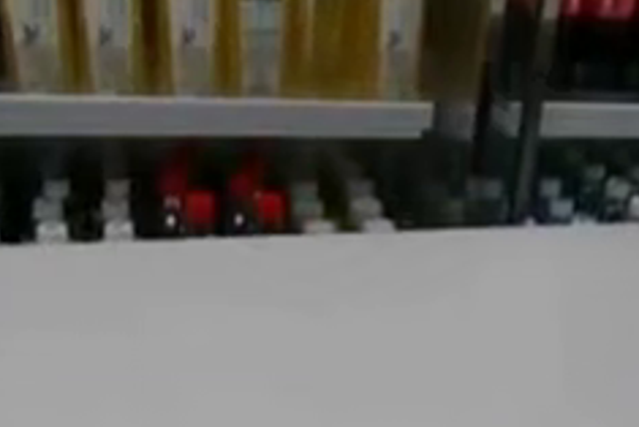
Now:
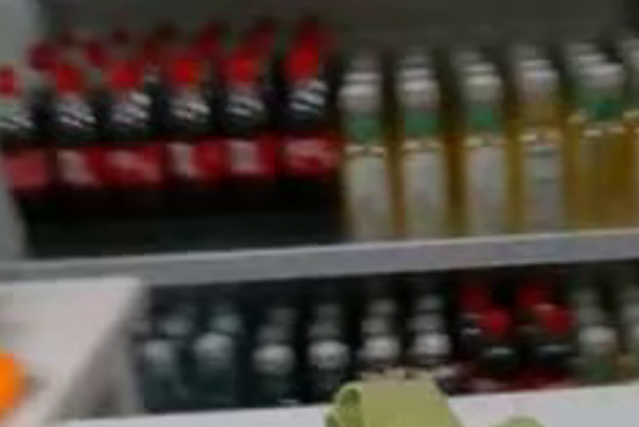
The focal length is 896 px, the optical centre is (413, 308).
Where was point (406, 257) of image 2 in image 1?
[87, 116]
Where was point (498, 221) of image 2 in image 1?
[205, 79]
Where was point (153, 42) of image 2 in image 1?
out of view
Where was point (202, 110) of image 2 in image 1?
out of view
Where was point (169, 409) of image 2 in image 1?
out of view
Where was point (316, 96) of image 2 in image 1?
out of view
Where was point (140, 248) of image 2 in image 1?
out of view
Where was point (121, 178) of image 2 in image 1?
out of view
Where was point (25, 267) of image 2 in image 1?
out of view
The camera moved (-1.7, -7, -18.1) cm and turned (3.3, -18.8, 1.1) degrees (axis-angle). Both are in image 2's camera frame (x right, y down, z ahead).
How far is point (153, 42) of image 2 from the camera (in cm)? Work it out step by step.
In image 1: out of view, so can't triangulate
Depth ~ 115.6 cm
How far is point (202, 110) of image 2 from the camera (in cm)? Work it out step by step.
In image 1: out of view, so can't triangulate
Depth ~ 105.1 cm
